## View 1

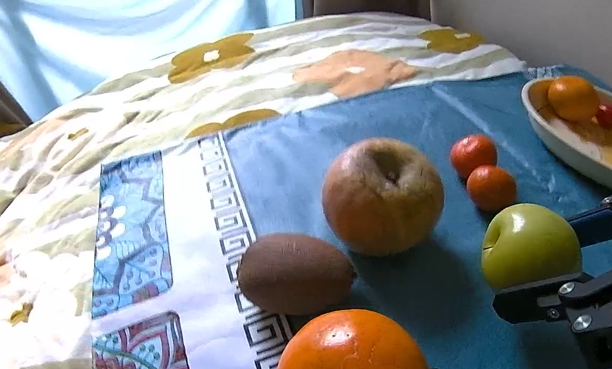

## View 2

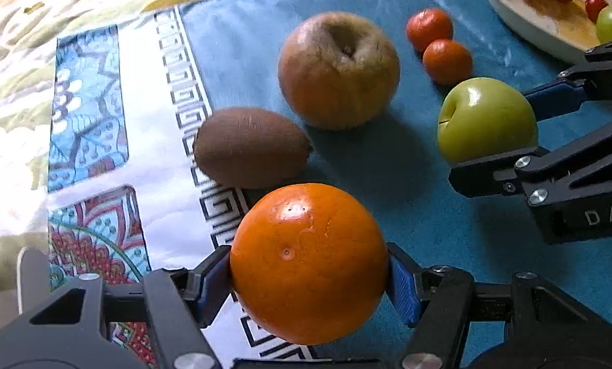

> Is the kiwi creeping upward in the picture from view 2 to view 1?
no
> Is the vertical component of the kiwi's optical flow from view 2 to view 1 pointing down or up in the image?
down
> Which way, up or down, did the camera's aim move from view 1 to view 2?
down
